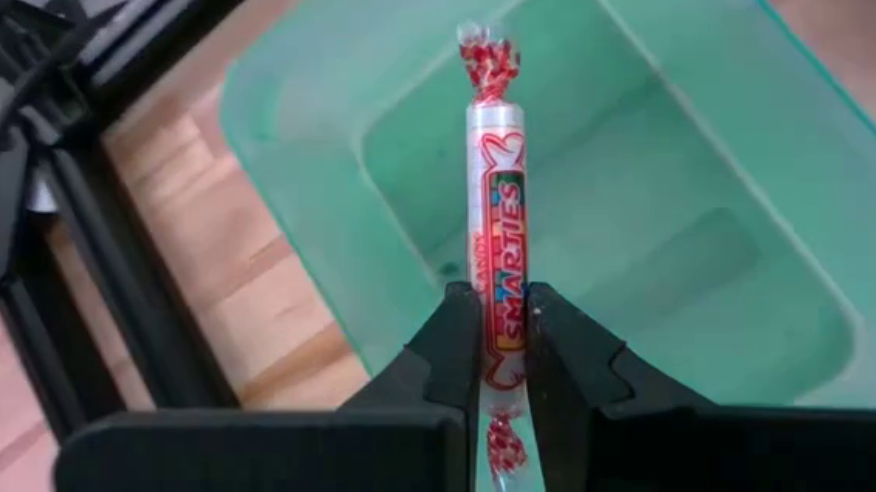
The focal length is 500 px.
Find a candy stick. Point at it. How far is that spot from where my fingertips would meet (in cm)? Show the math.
Where the fingertips would meet: pixel (498, 306), depth ≈ 11.0 cm
Candy stick: pixel (497, 135), depth ≈ 10.5 cm
Forward = object depth - fingertip depth = 10.5 - 11.0 = -0.5 cm
Right of the fingertips ≈ -0.1 cm
Down from the fingertips ≈ -3.6 cm
Distance = sqrt(forward^2 + right^2 + down^2) = sqrt((-0.5)^2 + (-0.1)^2 + (-3.6)^2) = 3.6 cm
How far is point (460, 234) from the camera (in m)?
0.19
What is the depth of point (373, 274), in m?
0.20
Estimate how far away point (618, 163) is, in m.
0.18
